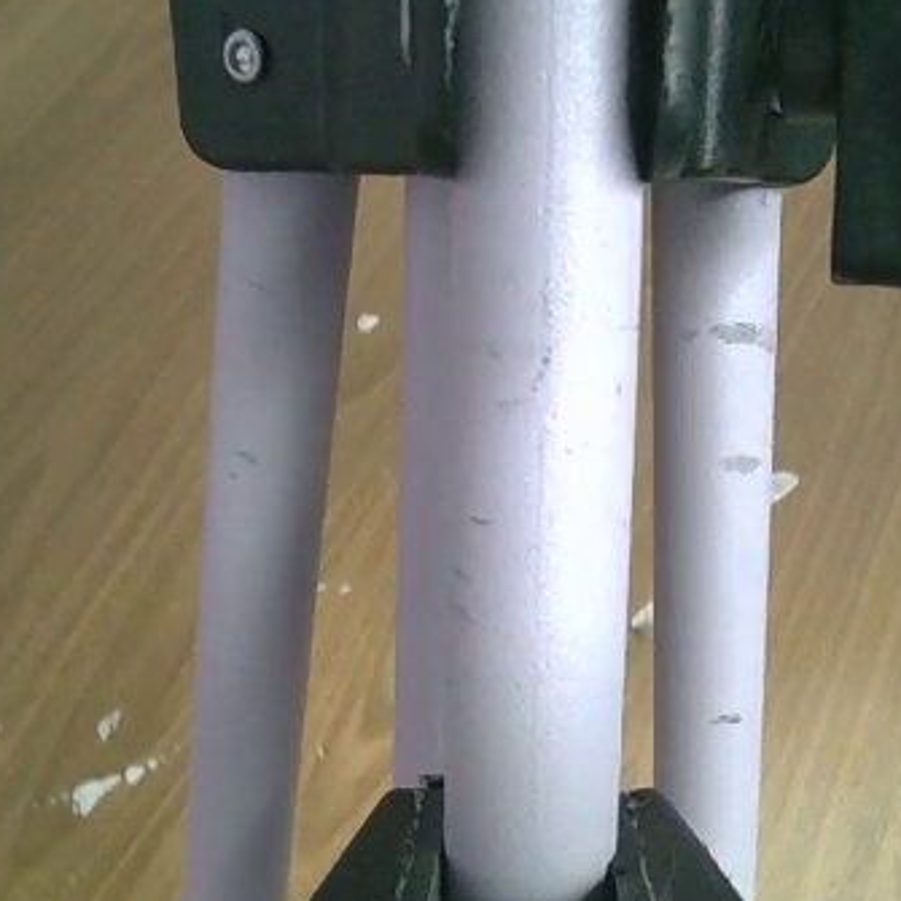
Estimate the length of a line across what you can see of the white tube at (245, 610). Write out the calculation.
True size ≈ 1.2 cm
Edge pixels: (201, 608), (314, 615)
Apparent size = √((314 − 201)² + (615 − 608)²) = 113 px
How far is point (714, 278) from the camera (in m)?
0.109
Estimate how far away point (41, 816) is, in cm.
28.6
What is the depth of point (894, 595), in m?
0.352
